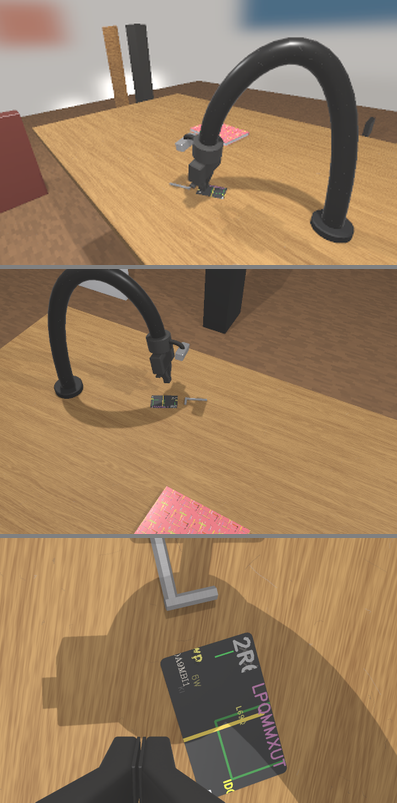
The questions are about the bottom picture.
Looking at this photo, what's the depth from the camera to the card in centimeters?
Approx. 17.1 centimetres
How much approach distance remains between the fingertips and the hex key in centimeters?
Approx. 5.4 centimetres
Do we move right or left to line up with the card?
Right
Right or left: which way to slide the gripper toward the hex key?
Right
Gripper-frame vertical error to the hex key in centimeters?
Up 6.8 centimetres
